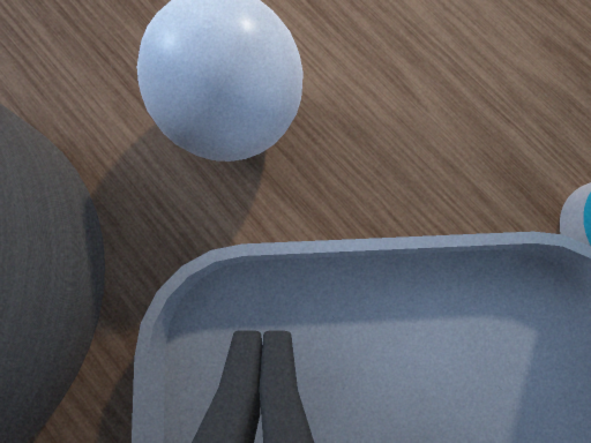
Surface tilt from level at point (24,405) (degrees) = 89
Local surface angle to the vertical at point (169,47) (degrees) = 66
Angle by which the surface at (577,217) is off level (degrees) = 89
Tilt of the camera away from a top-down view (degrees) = 11
